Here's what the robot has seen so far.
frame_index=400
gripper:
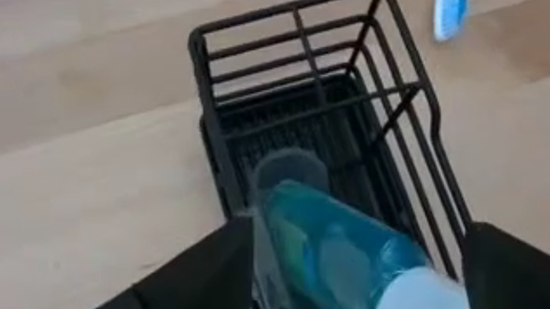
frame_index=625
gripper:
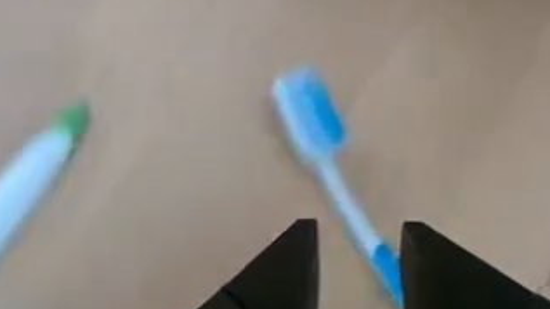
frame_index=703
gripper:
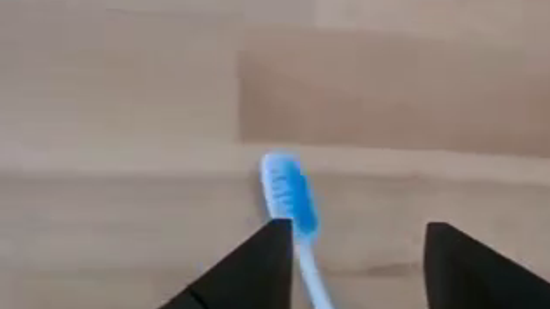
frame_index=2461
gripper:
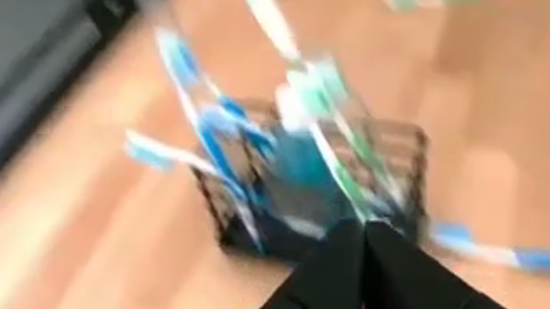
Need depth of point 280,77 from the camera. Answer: Maybe 0.616 m.
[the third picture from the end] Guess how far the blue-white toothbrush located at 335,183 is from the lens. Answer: About 0.193 m from the camera.
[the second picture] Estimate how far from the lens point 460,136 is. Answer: About 0.205 m from the camera.
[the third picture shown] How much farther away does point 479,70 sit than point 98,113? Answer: Approximately 0.030 m.
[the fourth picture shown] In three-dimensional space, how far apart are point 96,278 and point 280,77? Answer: They're about 0.280 m apart.
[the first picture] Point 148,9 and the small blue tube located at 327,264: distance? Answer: Just about 0.198 m.
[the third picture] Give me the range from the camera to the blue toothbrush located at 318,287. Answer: It's 0.196 m away.
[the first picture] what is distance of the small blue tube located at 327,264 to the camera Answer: Looks like 0.160 m.
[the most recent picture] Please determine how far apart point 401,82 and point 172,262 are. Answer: Straight line: 0.291 m.
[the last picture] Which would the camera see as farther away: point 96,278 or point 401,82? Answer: point 401,82
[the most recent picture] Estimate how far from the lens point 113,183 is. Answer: The depth is 0.547 m.
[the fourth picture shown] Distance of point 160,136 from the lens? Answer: Roughly 0.580 m from the viewpoint.
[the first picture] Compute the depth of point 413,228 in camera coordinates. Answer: Close to 0.266 m.
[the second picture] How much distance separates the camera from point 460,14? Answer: The depth is 0.214 m.
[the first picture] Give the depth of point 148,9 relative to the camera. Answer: About 0.304 m from the camera.
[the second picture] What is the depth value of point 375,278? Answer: It's roughly 0.191 m from the lens.
